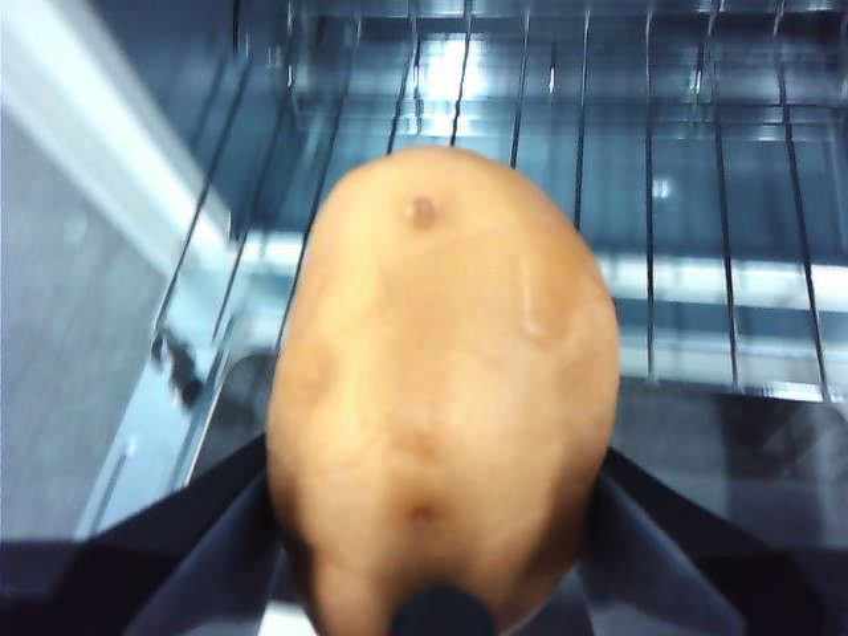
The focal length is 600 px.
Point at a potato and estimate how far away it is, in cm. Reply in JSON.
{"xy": [445, 380], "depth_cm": 7.9}
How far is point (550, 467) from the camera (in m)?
0.084
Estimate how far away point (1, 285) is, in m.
0.310
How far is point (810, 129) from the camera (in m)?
0.271
